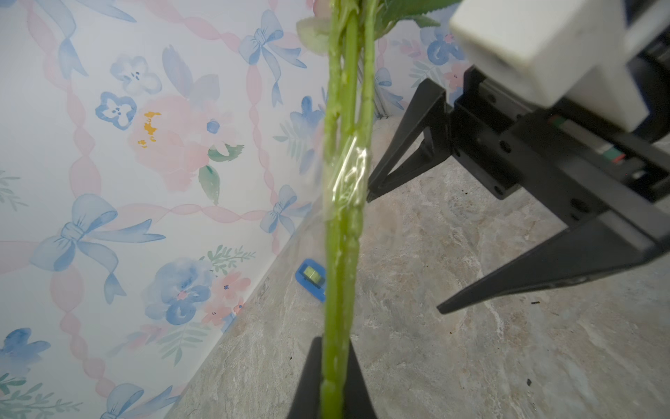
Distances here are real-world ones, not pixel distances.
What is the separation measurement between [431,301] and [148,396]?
0.654 metres

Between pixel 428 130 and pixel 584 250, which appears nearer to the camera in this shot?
pixel 584 250

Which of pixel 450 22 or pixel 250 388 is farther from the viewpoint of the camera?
pixel 250 388

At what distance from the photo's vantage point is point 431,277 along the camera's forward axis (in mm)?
398

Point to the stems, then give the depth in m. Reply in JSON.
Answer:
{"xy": [344, 254], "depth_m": 0.071}

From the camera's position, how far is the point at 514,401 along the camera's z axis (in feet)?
0.865

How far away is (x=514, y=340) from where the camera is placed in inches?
11.54

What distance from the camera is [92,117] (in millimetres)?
425

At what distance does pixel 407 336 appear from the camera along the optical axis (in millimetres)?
364

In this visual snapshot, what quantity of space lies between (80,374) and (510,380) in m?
0.733

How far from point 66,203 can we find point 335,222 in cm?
58.6

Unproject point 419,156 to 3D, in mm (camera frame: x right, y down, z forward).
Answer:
(72, -43, 190)

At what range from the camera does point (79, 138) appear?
1.371ft

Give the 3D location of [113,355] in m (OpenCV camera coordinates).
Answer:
(-0.452, 0.276, 0.486)

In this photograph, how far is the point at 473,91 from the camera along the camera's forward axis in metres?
0.147

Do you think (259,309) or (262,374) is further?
(259,309)

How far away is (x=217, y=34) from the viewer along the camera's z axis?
52.9 cm

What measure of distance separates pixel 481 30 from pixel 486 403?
36.0 cm
